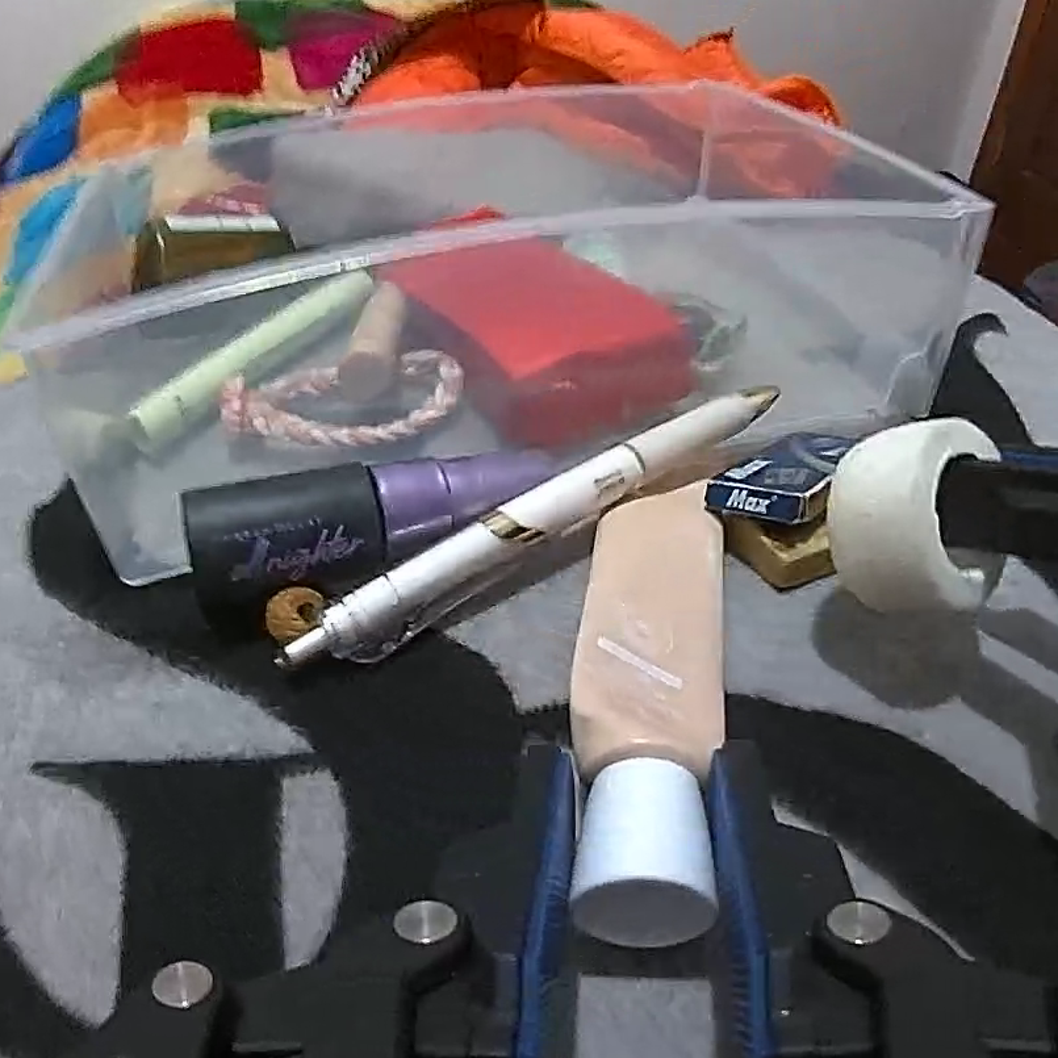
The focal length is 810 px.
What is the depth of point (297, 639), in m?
0.153
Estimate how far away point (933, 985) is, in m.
0.067
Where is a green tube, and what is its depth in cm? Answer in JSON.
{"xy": [188, 394], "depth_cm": 14.8}
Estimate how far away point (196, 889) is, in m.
0.121
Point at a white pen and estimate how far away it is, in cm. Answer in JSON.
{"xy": [385, 609], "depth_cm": 15.9}
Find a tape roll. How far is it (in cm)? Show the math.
Location: (890, 555)
Edge pixels: (913, 423), (913, 611)
Size in pixels = 611 − 423 = 188 px
Actual size ≈ 3.7 cm
Depth = focal length × actual size / size in pixels = 810 × 3.7 / 188 = 15.9 cm
